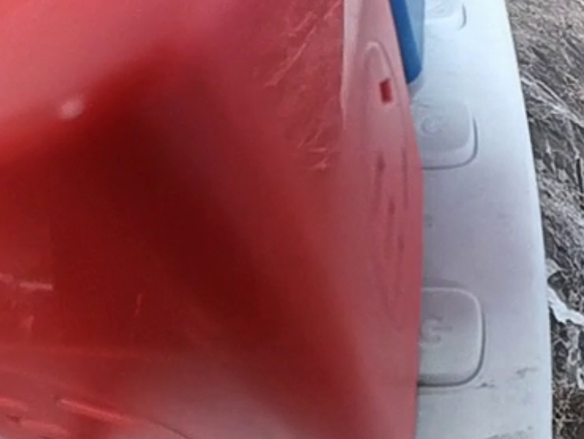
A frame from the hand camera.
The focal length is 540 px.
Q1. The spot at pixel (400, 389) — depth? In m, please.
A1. I'd say 0.063 m.

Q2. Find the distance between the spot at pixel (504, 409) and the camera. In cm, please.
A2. It's about 6.7 cm away.

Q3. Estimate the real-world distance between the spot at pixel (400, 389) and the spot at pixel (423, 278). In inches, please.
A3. Close to 0.9 in.

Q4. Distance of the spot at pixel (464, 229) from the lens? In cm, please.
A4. 8.4 cm or so.

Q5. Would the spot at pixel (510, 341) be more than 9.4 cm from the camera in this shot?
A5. No.

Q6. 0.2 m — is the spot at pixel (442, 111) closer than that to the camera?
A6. Yes.

